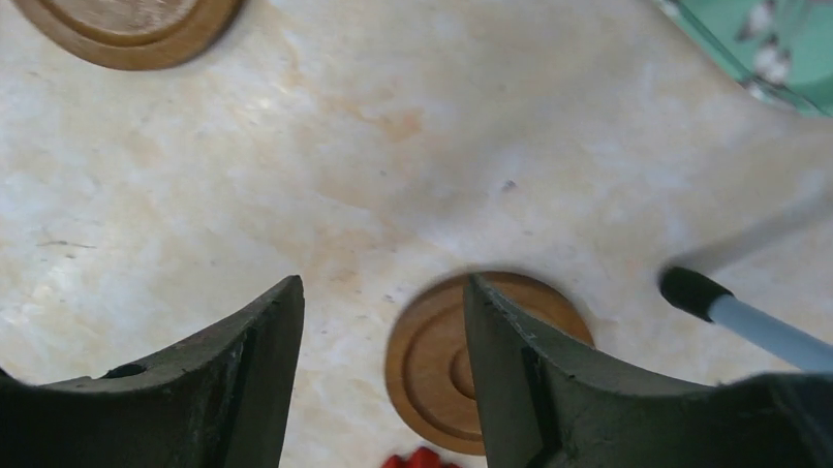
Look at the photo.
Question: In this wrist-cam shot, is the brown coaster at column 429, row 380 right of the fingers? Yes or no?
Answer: yes

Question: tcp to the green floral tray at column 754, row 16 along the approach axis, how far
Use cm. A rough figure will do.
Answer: 10 cm

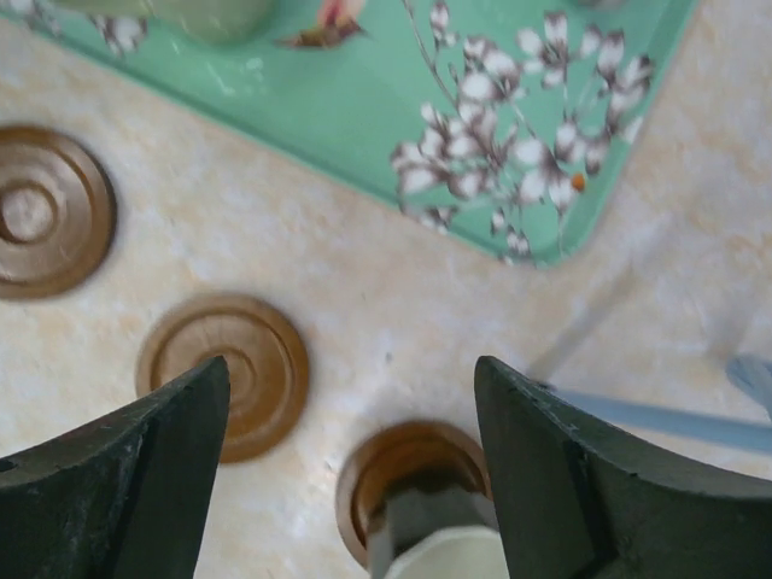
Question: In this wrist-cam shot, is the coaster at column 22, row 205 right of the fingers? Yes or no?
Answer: no

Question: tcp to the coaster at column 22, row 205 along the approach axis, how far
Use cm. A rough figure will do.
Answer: 17 cm

